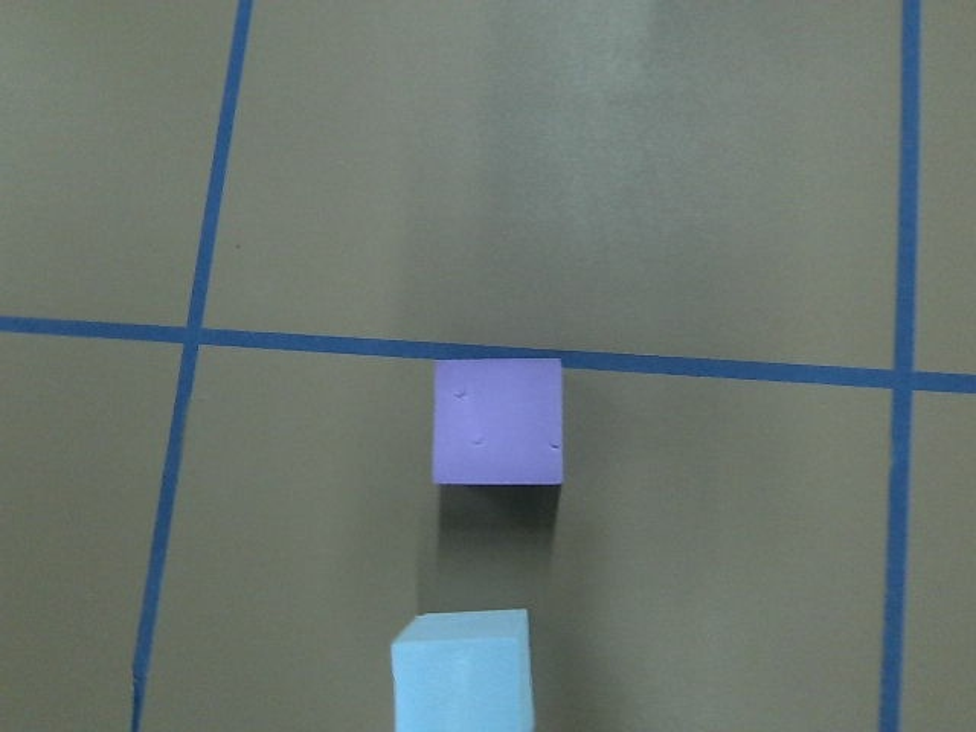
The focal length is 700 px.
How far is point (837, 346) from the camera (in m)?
0.401
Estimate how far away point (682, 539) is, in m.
0.398
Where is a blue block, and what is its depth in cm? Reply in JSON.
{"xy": [462, 670], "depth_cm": 29.2}
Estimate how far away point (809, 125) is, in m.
0.414
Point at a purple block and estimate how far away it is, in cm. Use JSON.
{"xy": [496, 404], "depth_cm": 34.7}
